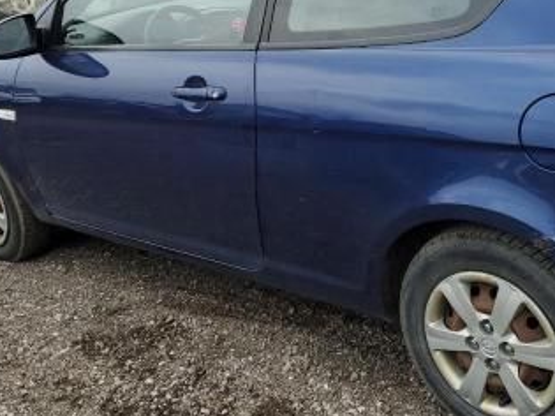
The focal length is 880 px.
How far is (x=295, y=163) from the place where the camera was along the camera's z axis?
2781mm

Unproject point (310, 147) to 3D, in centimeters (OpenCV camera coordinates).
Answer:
(10, -19, 271)

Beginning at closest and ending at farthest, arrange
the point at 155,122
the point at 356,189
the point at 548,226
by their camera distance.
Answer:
1. the point at 548,226
2. the point at 356,189
3. the point at 155,122

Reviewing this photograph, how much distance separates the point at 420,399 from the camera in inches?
115

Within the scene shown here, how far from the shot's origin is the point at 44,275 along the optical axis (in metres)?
4.27

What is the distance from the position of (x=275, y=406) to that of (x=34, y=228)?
1811 millimetres

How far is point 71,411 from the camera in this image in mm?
3138

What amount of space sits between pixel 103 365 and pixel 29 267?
116 cm

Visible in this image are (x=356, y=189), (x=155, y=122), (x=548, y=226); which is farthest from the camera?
(x=155, y=122)

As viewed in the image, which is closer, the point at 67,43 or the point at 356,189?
the point at 356,189

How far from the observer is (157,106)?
10.4ft

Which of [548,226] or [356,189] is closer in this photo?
[548,226]

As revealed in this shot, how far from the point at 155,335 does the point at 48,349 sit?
0.42 metres

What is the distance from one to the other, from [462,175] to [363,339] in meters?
1.17

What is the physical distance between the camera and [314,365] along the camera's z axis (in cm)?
321

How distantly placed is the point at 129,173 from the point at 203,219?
0.40m

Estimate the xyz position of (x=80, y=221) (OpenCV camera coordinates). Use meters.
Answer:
(-0.84, 0.05, 3.88)

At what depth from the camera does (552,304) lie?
230 cm

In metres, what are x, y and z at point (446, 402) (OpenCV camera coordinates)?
(0.53, 0.61, 2.72)

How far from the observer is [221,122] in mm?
2963

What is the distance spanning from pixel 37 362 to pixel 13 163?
1.01 metres

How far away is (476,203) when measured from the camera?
7.59ft
